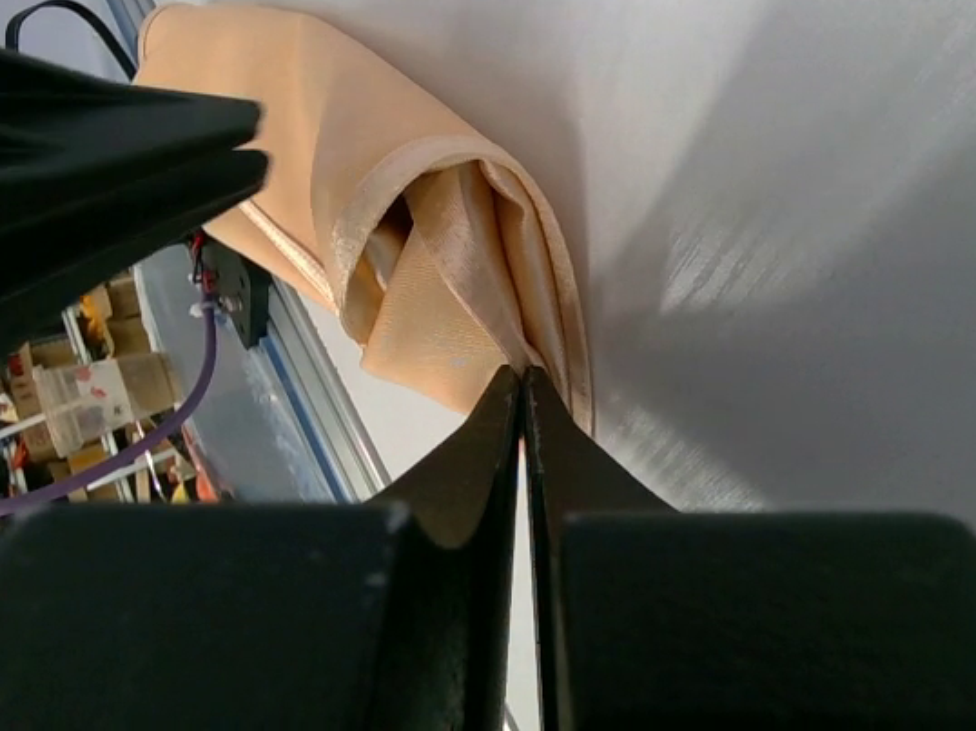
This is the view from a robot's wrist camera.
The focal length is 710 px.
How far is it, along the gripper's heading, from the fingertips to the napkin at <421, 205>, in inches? 0.8 inches
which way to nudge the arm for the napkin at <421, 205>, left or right left
